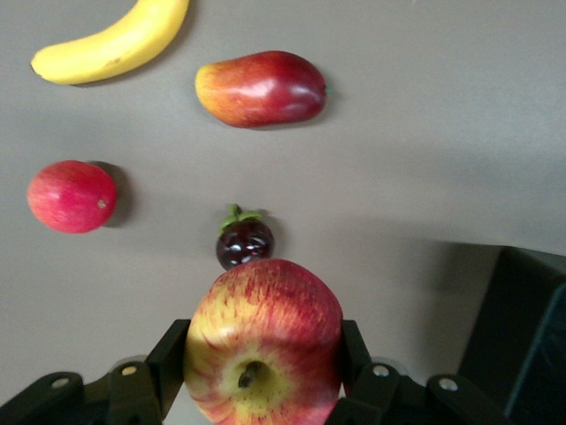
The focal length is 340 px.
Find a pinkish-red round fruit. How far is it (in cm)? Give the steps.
Position in the image: (72, 197)
Opposite edges: (64, 232), (79, 161)
Apparent span = sqrt((79 - 64)**2 + (232 - 161)**2) = 73 px
True span ~ 7.4 cm
Distance from the camera = focal length * true span / apparent span = 340 * 7.4 / 73 = 34.5 cm
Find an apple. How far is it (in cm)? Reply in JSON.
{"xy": [266, 342], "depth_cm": 12.8}
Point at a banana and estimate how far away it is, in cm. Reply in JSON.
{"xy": [115, 42], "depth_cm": 31.5}
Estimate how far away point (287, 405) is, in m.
0.130
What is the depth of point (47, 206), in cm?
33.0
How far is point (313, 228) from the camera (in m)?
0.376
